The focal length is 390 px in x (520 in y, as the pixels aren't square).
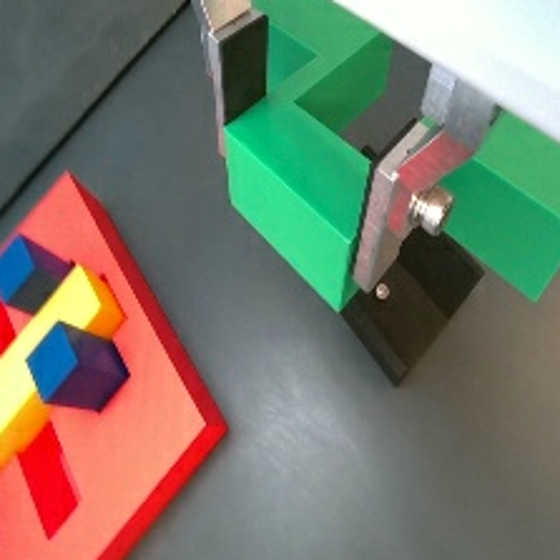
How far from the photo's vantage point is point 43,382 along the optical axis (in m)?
0.255

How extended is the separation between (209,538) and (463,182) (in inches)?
10.82

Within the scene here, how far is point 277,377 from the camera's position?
334mm

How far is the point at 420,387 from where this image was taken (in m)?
0.308

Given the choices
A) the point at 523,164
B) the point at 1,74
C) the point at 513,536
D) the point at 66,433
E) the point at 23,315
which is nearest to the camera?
the point at 523,164

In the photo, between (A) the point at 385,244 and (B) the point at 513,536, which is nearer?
(A) the point at 385,244

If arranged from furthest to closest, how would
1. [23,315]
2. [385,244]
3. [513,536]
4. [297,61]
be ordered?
[23,315], [513,536], [297,61], [385,244]

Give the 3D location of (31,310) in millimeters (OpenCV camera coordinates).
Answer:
(-191, 17, 298)

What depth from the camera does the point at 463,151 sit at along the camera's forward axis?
0.335 feet

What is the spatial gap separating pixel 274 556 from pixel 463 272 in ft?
0.704

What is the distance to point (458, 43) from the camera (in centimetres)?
6.7

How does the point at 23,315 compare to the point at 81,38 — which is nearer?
the point at 23,315

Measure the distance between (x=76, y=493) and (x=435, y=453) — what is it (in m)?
0.299

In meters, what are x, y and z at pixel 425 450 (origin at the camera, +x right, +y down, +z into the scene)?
(0.110, 0.096, 0.297)

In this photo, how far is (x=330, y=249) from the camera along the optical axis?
14.0 cm

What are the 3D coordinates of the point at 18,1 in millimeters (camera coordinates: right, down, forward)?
(-271, -217, 398)

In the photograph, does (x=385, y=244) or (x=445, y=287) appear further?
(x=445, y=287)

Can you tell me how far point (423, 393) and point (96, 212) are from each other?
0.315 metres

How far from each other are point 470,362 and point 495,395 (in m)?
0.024

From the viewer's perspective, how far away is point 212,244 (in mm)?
376

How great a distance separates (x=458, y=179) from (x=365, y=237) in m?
0.062

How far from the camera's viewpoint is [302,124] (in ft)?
0.527

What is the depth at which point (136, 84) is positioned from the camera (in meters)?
0.447
